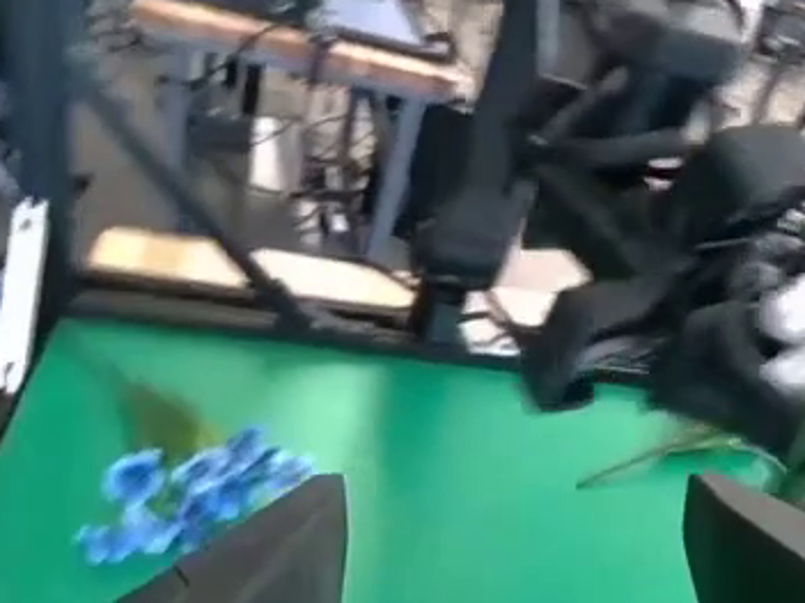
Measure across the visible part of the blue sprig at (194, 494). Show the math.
Physical size ≈ 13.0 cm
Edge pixels: (119, 511), (312, 470)
Size in the image = √((312 − 119)² + (511 − 470)²) = 197 px
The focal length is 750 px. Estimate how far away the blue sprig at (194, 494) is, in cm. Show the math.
Distance from the camera = focal length × physical size / size in the image = 750 × 13.0 / 197 = 49.5 cm
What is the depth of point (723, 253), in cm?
32.1
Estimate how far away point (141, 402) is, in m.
0.59
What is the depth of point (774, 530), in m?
0.08
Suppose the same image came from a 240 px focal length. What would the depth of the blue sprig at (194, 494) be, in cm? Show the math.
Distance from the camera = focal length × physical size / size in the image = 240 × 13.0 / 197 = 15.8 cm
